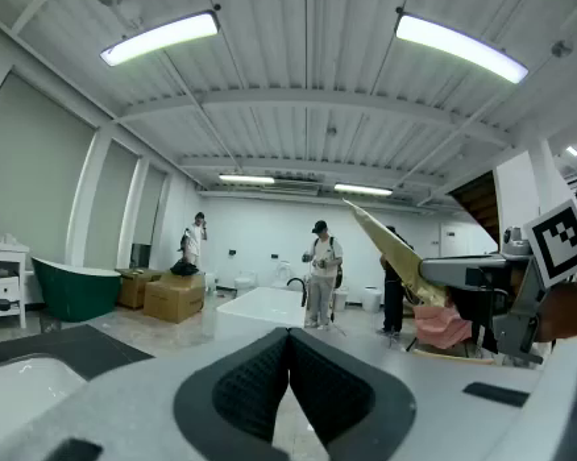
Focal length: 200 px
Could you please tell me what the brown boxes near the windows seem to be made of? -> They seem to be made of cardboard.
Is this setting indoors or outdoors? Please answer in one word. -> Indoors
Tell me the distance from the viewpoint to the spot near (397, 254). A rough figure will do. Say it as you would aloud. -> Twenty-five centimetres
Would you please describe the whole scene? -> This is a wide-angle view of a bright white room with a ribbed ceiling and long light fixtures, with black gripper fingers in the foreground. Bathtubs, including a dark green one and white ones, are placed around the room along with some brown boxes. A few people are standing further back, and on the right there is another gripper-like device with a black and white square marker.
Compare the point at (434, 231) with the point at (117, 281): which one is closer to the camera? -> The point at (117, 281)
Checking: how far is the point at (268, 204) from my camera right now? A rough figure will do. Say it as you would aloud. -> Five hundred thirty-three centimetres
